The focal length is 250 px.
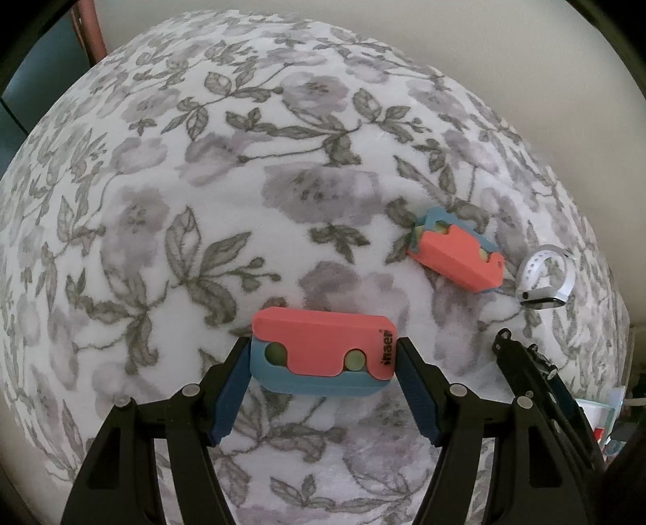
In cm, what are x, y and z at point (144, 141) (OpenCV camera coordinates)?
(-14.9, -11.5, 14.5)

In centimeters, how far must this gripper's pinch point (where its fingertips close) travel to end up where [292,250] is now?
5.4

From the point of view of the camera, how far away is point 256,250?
0.138 meters

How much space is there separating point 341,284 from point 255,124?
13.6cm

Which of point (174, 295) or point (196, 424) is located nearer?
point (196, 424)

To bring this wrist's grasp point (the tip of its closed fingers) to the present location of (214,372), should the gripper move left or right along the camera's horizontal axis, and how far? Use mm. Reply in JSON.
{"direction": "left", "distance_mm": 42}

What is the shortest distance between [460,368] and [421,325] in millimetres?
44

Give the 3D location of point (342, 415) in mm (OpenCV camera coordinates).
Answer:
(12, 78, 125)

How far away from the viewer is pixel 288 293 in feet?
0.444

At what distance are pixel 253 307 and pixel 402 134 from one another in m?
0.175

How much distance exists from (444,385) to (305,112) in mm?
202

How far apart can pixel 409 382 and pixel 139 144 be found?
0.824ft

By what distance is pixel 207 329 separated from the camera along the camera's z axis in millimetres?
125

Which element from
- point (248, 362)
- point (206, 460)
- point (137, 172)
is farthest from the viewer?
point (137, 172)

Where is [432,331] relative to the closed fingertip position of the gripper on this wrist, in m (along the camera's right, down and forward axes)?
(0.069, -0.001, 0.011)

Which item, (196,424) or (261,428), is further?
(261,428)

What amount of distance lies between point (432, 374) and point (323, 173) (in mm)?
125

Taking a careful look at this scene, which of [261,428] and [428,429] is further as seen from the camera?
[261,428]

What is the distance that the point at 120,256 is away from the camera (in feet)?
0.409

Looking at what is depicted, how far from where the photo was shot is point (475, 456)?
4.5 cm

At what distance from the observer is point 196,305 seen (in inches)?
4.99

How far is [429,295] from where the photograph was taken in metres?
0.146

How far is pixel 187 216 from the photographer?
136 millimetres

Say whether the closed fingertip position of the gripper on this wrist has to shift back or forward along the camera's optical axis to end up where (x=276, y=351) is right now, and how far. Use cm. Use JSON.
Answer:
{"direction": "back", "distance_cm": 2.3}

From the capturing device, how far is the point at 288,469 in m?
0.113

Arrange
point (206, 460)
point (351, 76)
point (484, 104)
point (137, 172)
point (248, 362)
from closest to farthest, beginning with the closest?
point (206, 460) → point (248, 362) → point (137, 172) → point (351, 76) → point (484, 104)

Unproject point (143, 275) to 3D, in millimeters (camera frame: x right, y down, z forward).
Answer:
(-110, -1, 125)
